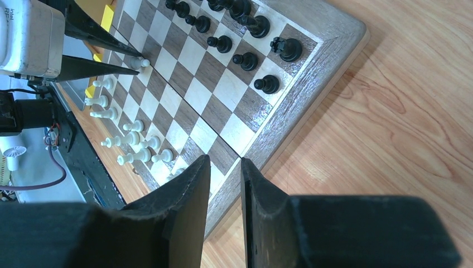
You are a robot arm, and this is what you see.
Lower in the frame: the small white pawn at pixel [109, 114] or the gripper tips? The gripper tips
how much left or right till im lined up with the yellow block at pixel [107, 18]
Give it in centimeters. Left: 17.3 centimeters
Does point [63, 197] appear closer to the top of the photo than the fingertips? No
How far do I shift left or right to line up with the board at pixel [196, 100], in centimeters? Left: 3.5 centimeters
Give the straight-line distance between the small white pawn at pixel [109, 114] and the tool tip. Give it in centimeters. 26.2 centimeters
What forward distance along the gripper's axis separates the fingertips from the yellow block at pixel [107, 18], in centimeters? 25.5 centimeters
